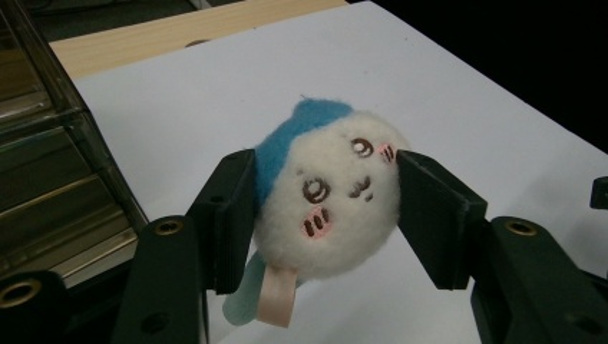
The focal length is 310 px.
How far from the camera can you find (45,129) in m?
0.114

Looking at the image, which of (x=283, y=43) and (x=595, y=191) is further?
(x=283, y=43)

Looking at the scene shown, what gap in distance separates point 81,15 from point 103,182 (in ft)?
5.903

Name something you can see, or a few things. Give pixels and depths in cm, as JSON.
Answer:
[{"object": "round white plush toy", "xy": [330, 194], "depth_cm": 8.8}, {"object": "drawer box", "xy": [43, 165], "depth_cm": 12.4}]

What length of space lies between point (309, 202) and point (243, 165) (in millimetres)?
21

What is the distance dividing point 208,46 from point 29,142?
23.9 centimetres

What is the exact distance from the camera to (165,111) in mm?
261

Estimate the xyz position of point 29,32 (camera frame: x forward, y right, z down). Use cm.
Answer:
(14.0, -12.4, -6.3)

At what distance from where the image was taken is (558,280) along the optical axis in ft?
0.180

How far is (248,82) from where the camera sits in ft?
0.978

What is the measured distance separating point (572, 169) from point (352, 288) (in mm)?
260

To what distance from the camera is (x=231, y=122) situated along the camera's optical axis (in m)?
0.264

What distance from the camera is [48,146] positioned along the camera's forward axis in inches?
4.71

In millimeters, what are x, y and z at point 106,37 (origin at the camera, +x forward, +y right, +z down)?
(339, -217, -148)

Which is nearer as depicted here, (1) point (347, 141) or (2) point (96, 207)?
(1) point (347, 141)

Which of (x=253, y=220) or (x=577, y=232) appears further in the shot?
(x=577, y=232)

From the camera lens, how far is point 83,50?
320mm

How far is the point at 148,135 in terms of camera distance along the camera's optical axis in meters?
0.243
